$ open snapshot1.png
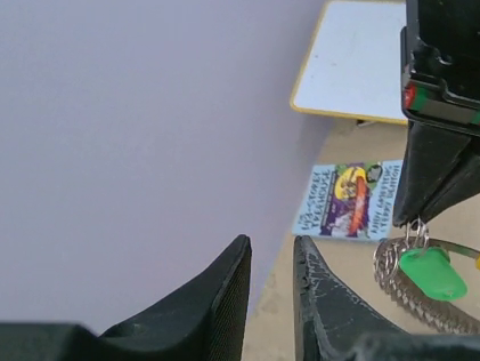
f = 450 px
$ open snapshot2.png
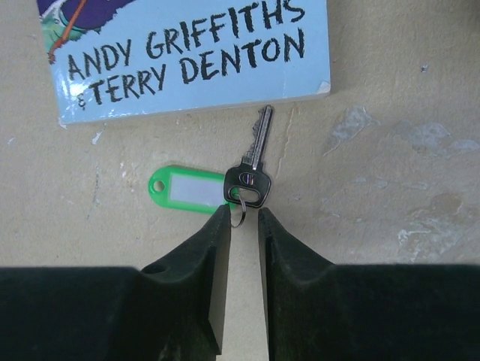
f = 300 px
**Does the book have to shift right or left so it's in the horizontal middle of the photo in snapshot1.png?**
Left

